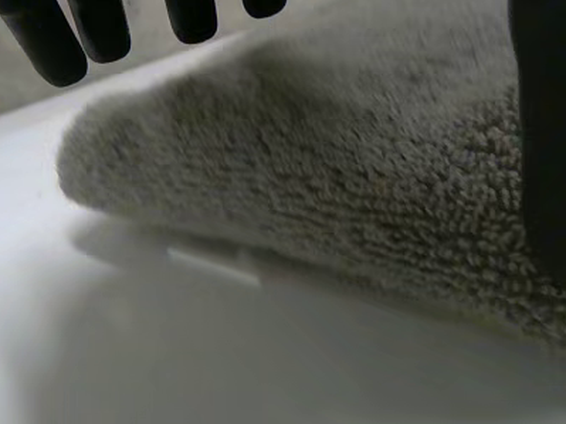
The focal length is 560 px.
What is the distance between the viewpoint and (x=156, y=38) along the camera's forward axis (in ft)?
2.21

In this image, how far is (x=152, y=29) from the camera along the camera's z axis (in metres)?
0.67

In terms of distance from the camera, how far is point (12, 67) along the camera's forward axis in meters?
0.59

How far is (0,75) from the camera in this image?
58.4 cm

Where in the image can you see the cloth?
[382, 172]
